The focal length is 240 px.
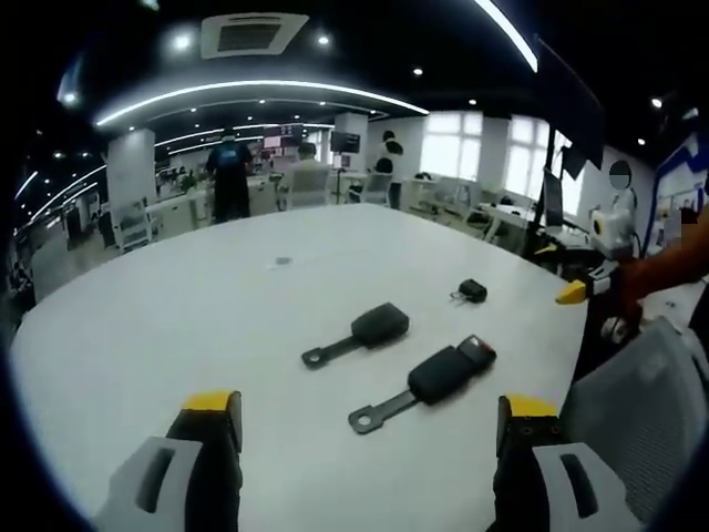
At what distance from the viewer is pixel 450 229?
913mm

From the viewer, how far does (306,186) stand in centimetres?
262.7

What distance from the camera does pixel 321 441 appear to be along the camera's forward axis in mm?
193

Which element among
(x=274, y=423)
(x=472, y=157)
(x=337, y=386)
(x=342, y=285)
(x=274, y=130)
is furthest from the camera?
(x=472, y=157)

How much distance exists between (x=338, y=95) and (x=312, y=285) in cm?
601.4

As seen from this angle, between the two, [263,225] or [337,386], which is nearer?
[337,386]

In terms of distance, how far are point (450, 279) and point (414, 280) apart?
0.299 feet

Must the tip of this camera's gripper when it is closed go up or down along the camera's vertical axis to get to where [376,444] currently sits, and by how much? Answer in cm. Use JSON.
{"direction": "down", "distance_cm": 10.2}

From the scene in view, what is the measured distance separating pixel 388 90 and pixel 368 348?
6.055 meters

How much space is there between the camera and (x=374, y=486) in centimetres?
15.4

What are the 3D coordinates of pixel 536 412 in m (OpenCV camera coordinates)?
(0.073, 0.055, 0.068)

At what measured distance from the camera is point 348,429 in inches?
8.21

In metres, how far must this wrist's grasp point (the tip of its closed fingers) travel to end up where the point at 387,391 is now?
0.156

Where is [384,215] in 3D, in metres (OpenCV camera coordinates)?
(0.095, -0.314, 1.046)

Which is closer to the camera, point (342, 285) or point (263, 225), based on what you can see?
point (342, 285)

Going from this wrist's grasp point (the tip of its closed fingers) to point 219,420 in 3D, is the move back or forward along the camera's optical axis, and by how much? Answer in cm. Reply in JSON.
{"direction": "back", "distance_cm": 5.0}

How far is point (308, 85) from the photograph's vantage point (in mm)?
3412

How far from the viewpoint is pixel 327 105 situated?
195.42 inches

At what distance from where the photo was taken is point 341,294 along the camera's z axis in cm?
43.8

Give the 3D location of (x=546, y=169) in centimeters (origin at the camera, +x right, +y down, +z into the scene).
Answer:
(71.5, -45.0, 62.8)

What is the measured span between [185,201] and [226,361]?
3.263 m

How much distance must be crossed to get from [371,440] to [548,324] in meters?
0.418

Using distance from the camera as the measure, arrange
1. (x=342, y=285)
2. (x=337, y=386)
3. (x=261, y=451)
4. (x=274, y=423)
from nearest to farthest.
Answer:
(x=261, y=451) < (x=274, y=423) < (x=337, y=386) < (x=342, y=285)

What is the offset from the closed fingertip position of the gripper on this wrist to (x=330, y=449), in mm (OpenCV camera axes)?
(-36, 103, 70)

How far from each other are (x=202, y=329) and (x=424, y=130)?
6487mm

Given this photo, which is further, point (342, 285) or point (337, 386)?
point (342, 285)

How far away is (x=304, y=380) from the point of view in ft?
0.856
